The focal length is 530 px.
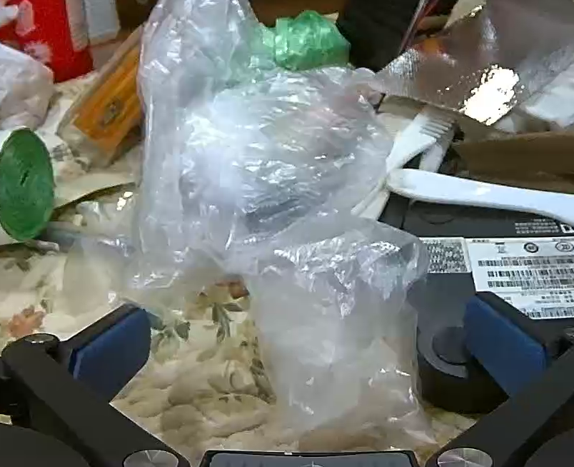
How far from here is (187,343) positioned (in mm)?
182

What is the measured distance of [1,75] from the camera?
32.5 centimetres

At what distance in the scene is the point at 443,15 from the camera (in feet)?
0.87

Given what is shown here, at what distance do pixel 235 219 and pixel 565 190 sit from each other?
152 mm

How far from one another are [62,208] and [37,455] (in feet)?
0.68

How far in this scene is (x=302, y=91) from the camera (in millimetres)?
228

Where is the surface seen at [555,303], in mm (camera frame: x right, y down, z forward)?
(81, 23, 146)

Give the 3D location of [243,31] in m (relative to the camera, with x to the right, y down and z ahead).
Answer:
(-0.020, -0.092, 0.230)

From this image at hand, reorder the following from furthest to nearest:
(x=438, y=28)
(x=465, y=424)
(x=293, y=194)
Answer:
1. (x=438, y=28)
2. (x=293, y=194)
3. (x=465, y=424)

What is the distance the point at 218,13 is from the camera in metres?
0.23

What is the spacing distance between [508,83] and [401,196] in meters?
0.08

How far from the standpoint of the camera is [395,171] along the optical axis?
0.22 m

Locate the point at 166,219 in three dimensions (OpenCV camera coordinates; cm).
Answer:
(-4.5, -0.5, 19.8)

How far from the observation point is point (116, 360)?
4.49 inches

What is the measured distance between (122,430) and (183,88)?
171 millimetres

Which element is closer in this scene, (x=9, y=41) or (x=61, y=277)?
(x=61, y=277)

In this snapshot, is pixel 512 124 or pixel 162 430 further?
pixel 512 124

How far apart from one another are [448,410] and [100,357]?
3.93 inches

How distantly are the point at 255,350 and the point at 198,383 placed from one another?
23mm

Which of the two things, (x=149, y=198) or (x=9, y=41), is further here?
(x=9, y=41)

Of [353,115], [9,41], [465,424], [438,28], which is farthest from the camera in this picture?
[9,41]

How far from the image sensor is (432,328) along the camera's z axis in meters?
0.15

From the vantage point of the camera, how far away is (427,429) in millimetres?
145
